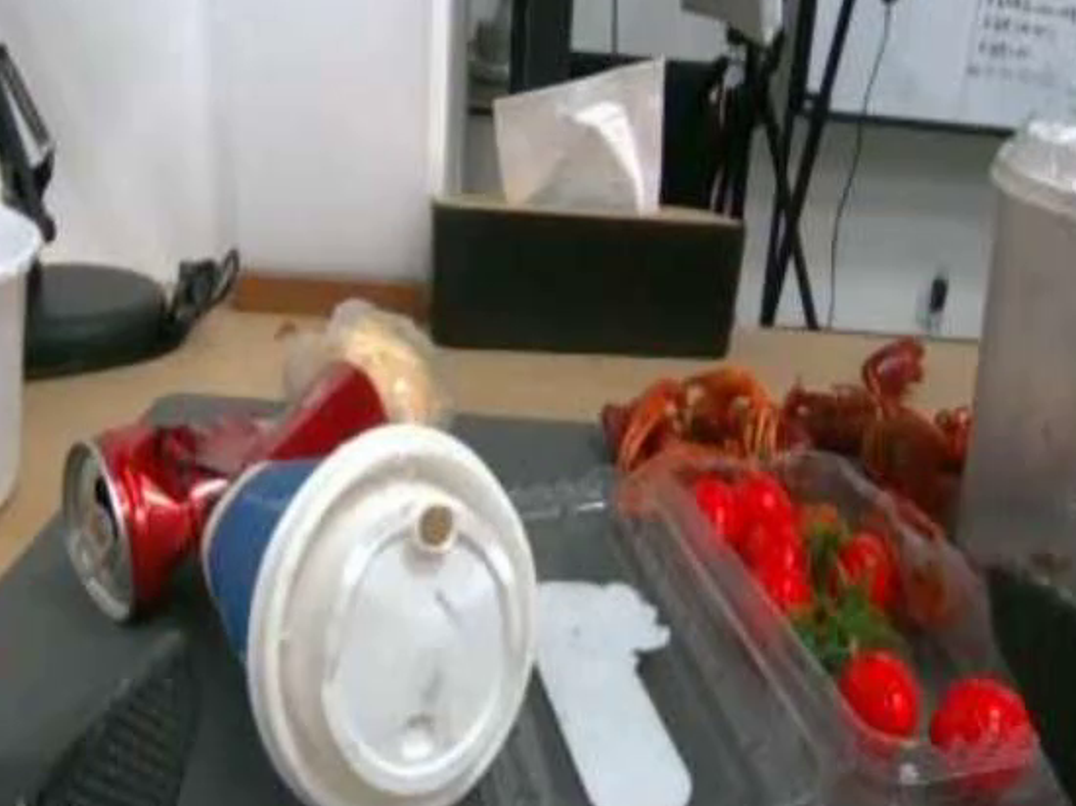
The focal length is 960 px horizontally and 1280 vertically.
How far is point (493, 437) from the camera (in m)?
0.556
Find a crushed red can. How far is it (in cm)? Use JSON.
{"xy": [157, 488], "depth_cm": 35.7}
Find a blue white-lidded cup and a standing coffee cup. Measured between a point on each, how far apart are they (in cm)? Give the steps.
Blue white-lidded cup: at (362, 617), depth ≈ 26.0 cm
Standing coffee cup: at (1059, 353), depth ≈ 42.1 cm
Gap in the image plane ≈ 29.6 cm
Depth gap = 42.1 - 26.0 = 16.1 cm
Straight-line distance = sqrt(gap in the image plane^2 + depth gap^2) = sqrt(29.6^2 + 16.1^2) = 33.7 cm
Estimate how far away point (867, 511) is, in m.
0.432
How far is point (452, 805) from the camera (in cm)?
29.8
